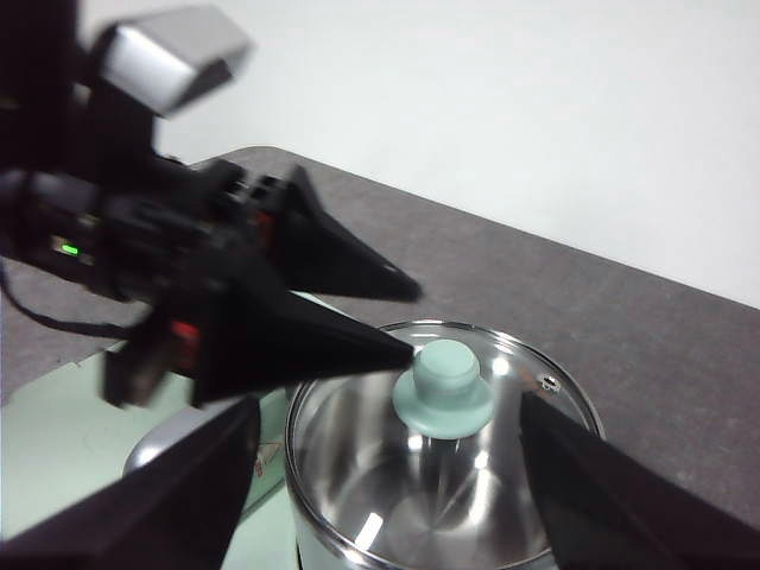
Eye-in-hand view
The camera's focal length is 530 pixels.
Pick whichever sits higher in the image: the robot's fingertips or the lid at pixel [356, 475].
the robot's fingertips
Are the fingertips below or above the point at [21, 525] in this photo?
above
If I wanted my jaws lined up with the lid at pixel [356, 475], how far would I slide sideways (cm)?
left: 1.9cm
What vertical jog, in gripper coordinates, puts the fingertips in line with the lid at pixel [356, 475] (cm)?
down: 13.8cm
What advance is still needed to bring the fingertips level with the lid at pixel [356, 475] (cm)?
13.8cm
